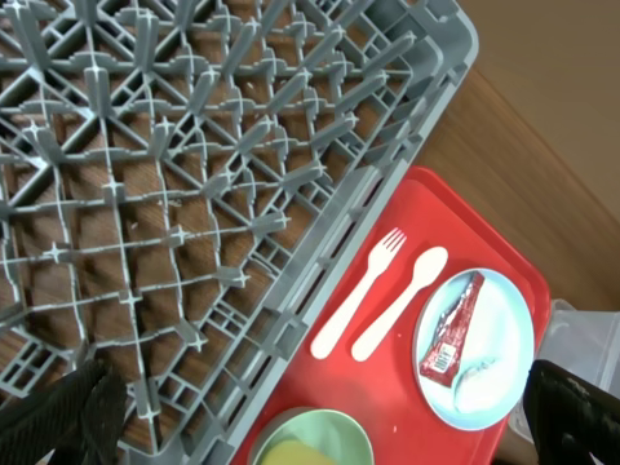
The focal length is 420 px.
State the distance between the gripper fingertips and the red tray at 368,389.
Looks like 14.5in.
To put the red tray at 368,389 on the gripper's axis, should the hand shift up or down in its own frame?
It's down.
